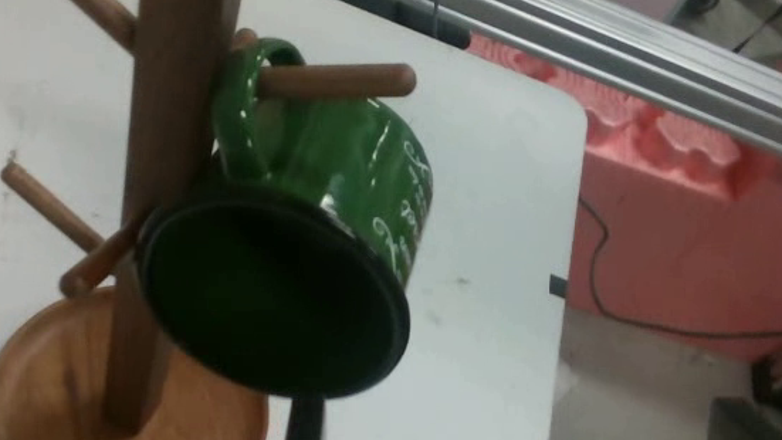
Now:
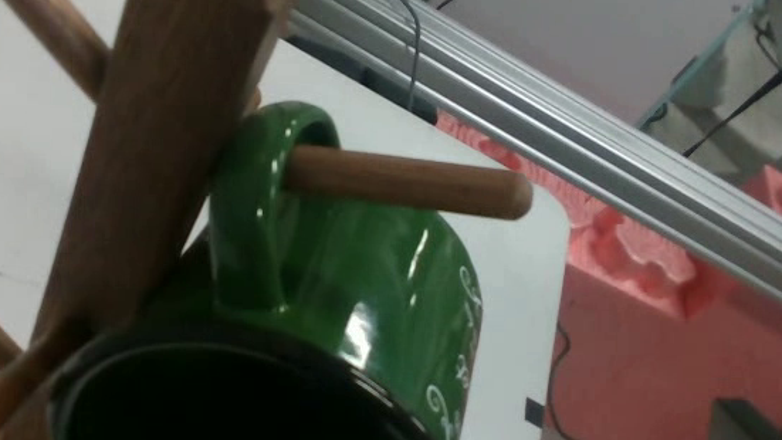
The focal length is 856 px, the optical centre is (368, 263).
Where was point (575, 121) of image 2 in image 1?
[597, 23]
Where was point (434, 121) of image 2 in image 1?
[466, 43]
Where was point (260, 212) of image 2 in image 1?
[243, 113]
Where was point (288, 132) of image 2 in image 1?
[259, 58]
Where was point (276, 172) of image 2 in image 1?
[250, 86]
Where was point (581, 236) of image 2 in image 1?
[623, 133]
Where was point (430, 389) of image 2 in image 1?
[376, 220]
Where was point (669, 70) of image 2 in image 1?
out of view
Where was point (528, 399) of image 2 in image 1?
[552, 276]
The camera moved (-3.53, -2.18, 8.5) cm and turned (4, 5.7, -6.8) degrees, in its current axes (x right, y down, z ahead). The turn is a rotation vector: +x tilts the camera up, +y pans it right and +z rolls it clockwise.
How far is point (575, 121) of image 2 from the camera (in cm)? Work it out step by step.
Match in image 1: (597, 23)
Lens distortion: small
Without the rotation = (597, 23) rotated by (-4, -5.7, 6.8) degrees = (527, 113)
Disparity in x = 527 − 575 = -48 px
Pixels from centre = 527 − 368 = 159 px
Depth = (focal length × move right − pixels from centre × move ahead) ÷ disparity = (856 × (-3.53) − 159 × 8.5) ÷ (-48) = (-3021.68 − 1351.5) ÷ (-48) = -4373.18 ÷ (-48) = 91.1 cm
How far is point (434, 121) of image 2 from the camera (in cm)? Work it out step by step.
Match in image 1: (466, 43)
Lens distortion: small
Without the rotation = (466, 43) rotated by (-4, -5.7, 6.8) degrees = (401, 115)
Disparity in x = 401 − 434 = -33 px
Pixels from centre = 401 − 368 = 33 px
Depth = (focal length × move right − pixels from centre × move ahead) ÷ disparity = (856 × (-3.53) − 33 × 8.5) ÷ (-33) = (-3021.68 − 280.5) ÷ (-33) = -3302.18 ÷ (-33) = 100.1 cm
